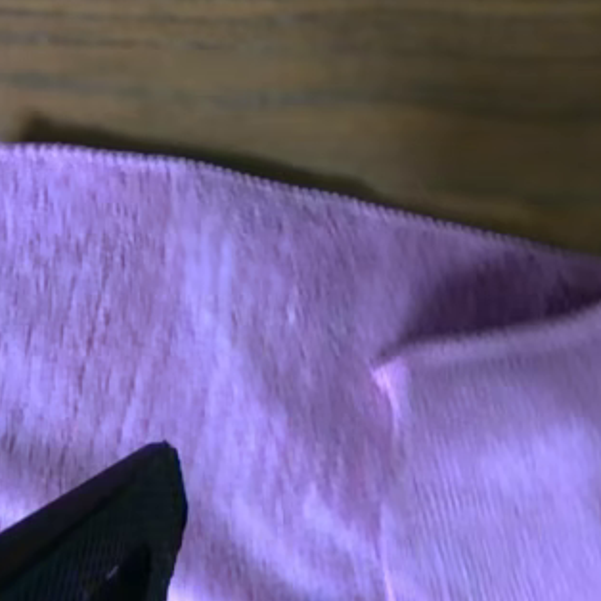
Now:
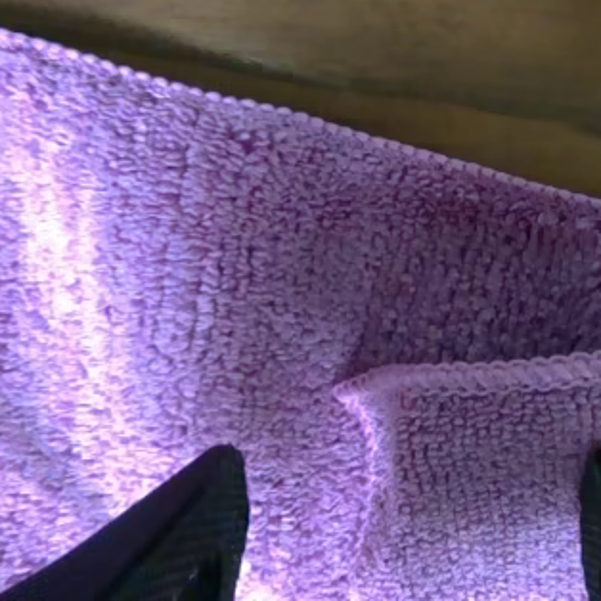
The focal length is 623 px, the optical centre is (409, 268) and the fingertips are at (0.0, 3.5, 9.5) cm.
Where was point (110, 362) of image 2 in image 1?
[233, 354]
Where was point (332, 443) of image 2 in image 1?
[368, 406]
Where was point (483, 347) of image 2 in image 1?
[461, 334]
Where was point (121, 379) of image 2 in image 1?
[240, 365]
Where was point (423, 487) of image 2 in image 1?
[425, 419]
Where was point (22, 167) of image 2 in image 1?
[188, 237]
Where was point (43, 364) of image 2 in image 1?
[191, 359]
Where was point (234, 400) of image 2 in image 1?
[310, 379]
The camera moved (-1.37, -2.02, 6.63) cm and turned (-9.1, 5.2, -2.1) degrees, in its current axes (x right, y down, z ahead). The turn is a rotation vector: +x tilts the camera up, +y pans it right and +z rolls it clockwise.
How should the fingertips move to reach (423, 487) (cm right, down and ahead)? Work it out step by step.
Same point in image 1: (425, 419)
Lens distortion: small
Corrected for the turn = (425, 419) rotated by (9.1, -5.2, 2.1) degrees = (365, 317)
Shift in y = 317 − 487 = -170 px
Pixels from centre = 317 − 268 = 49 px
Depth = (focal length × move down − pixels from centre × move ahead) ÷ shift = (623 × (-2.02) − 49 × 6.63) ÷ (-170) = (-1258.46 − 324.87) ÷ (-170) = -1583.33 ÷ (-170) = 9.3 cm
Right of the camera = (x − centre x) × depth ÷ focal length = (423 − 409) × 9.3 ÷ 623 = 0.2 cm
Down from the camera = (y − centre y) × depth ÷ focal length = (487 − 268) × 9.3 ÷ 623 = 3.3 cm
From the fingertips = (right, down, depth) − fingertips = (0.2, 3.3, 9.3) − (0.0, 3.5, 9.5) = (0.2, -0.2, -0.2) cm
If I closed now, would that point be between the fingertips? yes
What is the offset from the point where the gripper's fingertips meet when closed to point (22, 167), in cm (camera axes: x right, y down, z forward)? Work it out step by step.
Same point in image 1: (188, 237)
Lens distortion: small
Corrected for the turn = (188, 237) rotated by (9.1, -5.2, 2.1) degrees = (119, 123)
Shift in x = 119 − 22 = 97 px
Pixels from centre = 119 − 409 = -290 px
Depth = (focal length × move right − pixels from centre × move ahead) ÷ shift = (623 × (-1.37) − (-290) × 6.63) ÷ 97 = (-853.51 − (-1922.7)) ÷ 97 = 1069.19 ÷ 97 = 11.0 cm
Right of the camera = (x − centre x) × depth ÷ focal length = (22 − 409) × 11.0 ÷ 623 = -6.8 cm
Down from the camera = (y − centre y) × depth ÷ focal length = (167 − 268) × 11.0 ÷ 623 = -1.8 cm
From the fingertips = (right, down, depth) − fingertips = (-6.8, -1.8, 11.0) − (0.0, 3.5, 9.5) = (-6.8, -5.3, 1.5) cm
If I closed now, would that point be between the fingertips? no
